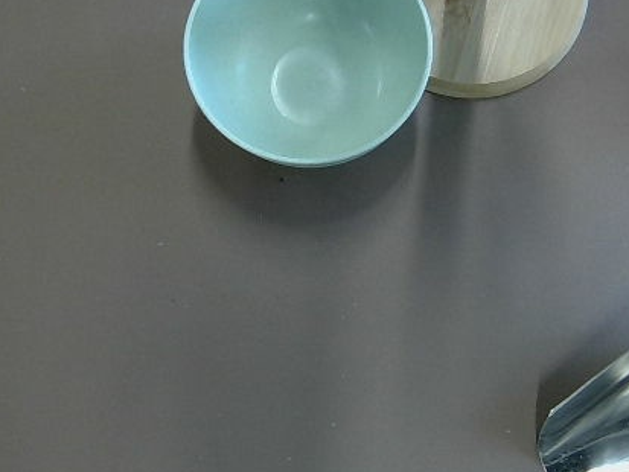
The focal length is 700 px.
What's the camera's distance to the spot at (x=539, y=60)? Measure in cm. 42.1 centimeters
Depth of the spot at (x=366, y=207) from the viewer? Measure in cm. 42.2 centimeters
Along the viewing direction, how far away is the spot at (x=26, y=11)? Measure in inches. 18.2 inches
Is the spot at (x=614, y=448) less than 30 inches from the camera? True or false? True
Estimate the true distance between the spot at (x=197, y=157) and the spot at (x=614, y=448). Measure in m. 0.292 meters
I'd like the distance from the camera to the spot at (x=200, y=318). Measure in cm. 41.7 centimeters
